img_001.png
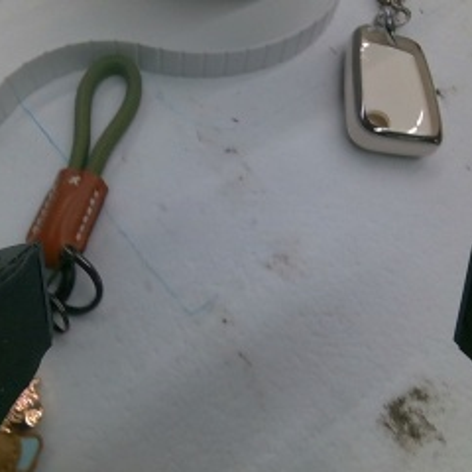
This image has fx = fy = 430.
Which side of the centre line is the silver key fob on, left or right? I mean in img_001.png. right
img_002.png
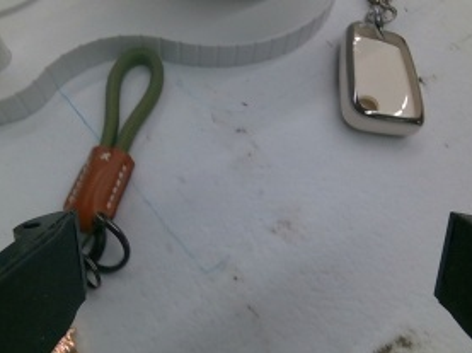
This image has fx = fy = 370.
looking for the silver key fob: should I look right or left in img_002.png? right
